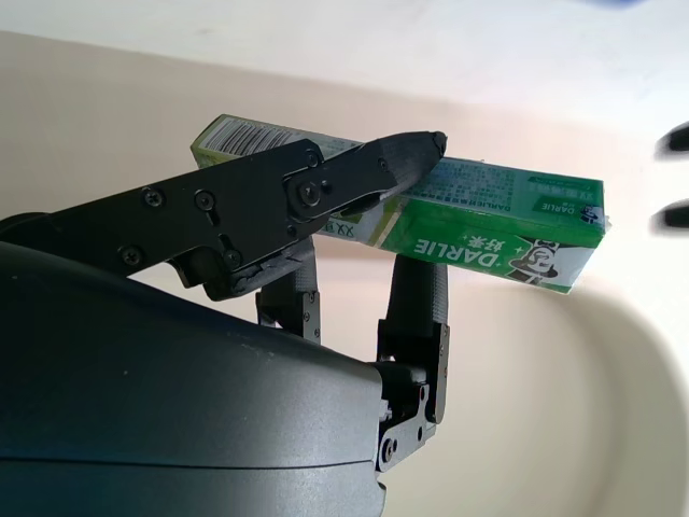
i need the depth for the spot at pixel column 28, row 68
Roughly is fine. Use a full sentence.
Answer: From the lens, the spot at pixel column 28, row 68 is about 11 inches away.
